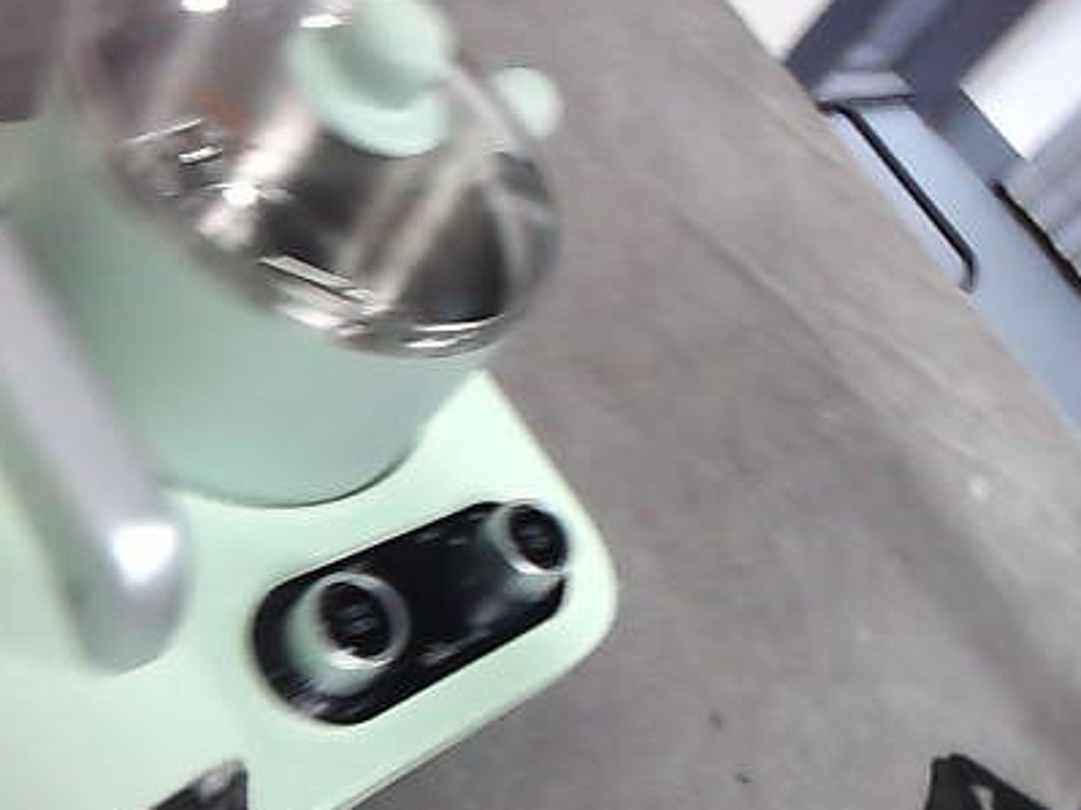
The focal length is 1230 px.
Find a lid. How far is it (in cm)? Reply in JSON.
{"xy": [288, 109], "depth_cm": 35.5}
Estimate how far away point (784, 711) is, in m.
0.568
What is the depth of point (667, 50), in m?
0.885
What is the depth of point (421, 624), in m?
0.403
